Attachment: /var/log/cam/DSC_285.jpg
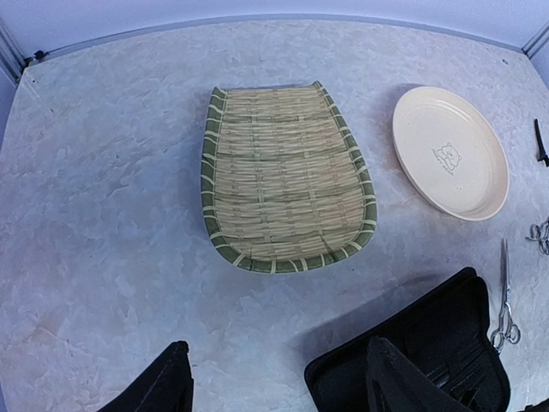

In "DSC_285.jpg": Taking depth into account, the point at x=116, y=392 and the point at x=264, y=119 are 0.332 metres apart.
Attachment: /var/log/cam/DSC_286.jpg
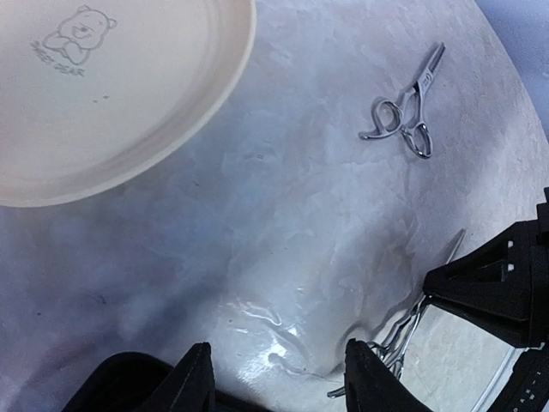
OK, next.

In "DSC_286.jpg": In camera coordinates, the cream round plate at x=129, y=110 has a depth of 0.133 metres.
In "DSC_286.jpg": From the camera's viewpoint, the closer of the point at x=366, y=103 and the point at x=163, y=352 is the point at x=163, y=352.
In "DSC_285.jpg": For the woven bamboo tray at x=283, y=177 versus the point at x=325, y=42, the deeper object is the point at x=325, y=42.
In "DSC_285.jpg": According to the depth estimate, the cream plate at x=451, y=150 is 0.366 metres from the camera.
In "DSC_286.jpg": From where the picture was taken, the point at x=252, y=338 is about 0.148 metres away.
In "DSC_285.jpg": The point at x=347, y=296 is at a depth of 0.294 metres.
